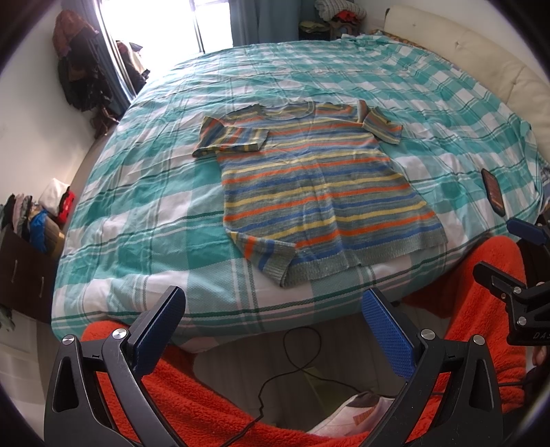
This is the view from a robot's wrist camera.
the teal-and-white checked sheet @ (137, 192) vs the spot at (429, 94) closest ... the teal-and-white checked sheet @ (137, 192)
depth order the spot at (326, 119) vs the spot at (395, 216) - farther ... the spot at (326, 119)
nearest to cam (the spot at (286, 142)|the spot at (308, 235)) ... the spot at (308, 235)
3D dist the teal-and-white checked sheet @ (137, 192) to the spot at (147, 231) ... 14.8 cm
